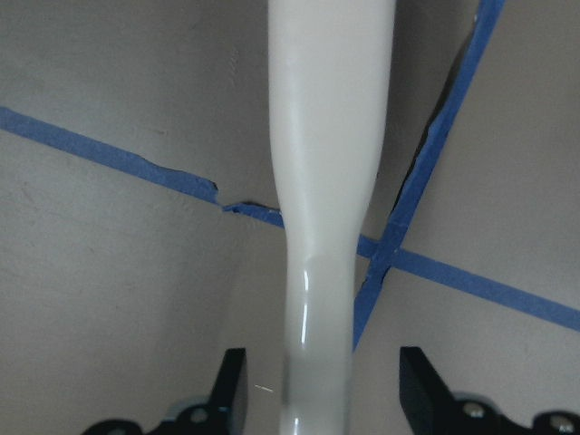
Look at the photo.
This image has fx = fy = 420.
Q: Using the camera on my hand, how far up or down is the brush handle from where I point? Reply in plain English.
A: Looks like 114 mm up.
